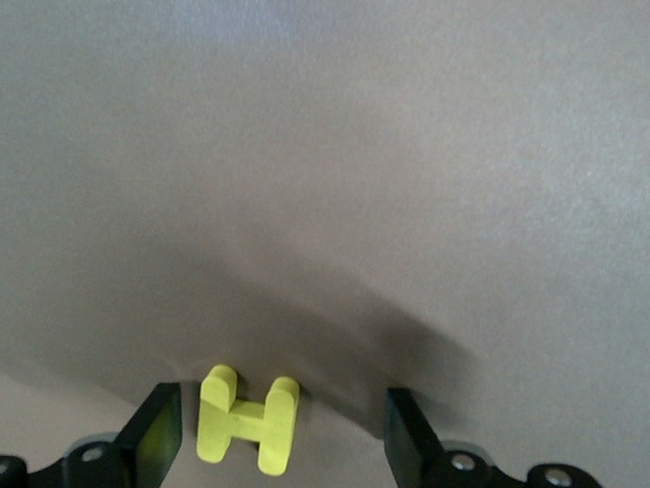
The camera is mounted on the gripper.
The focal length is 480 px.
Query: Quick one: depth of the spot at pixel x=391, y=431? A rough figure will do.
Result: The depth is 6 inches.
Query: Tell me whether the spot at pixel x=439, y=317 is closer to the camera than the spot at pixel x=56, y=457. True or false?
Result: true
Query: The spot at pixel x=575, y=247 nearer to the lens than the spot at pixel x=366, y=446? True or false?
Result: true
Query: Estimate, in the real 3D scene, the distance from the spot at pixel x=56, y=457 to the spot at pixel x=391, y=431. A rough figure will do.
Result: That's roughly 5 inches.
